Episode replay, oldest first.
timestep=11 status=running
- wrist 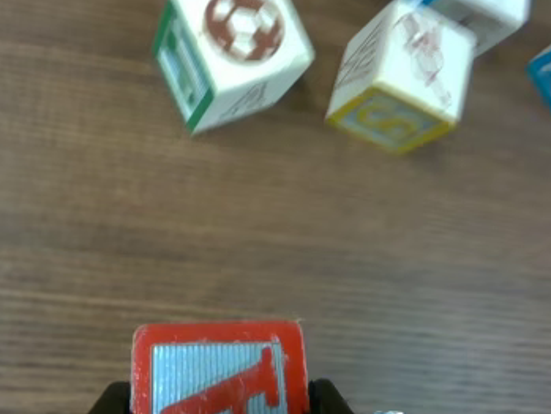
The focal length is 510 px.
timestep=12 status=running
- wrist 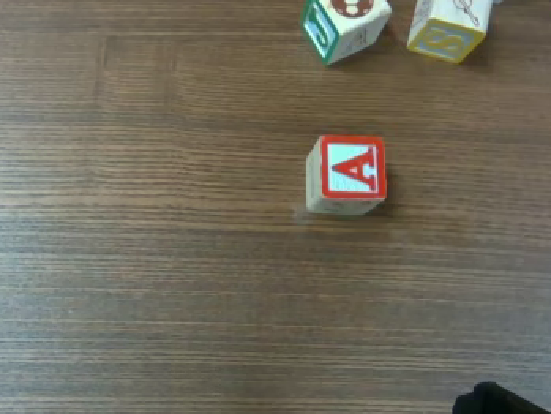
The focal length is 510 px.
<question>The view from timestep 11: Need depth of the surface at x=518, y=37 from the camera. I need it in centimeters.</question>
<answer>21.7 centimetres.</answer>
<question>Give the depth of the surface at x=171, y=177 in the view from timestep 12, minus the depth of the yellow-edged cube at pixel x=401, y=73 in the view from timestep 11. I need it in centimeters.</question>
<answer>10.2 centimetres.</answer>
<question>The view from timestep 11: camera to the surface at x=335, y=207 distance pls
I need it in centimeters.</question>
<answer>16.7 centimetres.</answer>
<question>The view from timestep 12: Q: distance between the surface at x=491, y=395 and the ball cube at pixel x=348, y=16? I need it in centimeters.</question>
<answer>20.2 centimetres.</answer>
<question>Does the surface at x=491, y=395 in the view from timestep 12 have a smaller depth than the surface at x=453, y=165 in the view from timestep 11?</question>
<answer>Yep.</answer>
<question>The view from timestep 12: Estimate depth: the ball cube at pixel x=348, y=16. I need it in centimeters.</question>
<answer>25.3 centimetres.</answer>
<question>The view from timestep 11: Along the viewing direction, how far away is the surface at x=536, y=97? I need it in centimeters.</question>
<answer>21.3 centimetres.</answer>
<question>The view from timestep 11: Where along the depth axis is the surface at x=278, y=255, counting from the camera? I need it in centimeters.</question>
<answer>15.6 centimetres.</answer>
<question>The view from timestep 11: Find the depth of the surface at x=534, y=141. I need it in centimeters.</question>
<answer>20.7 centimetres.</answer>
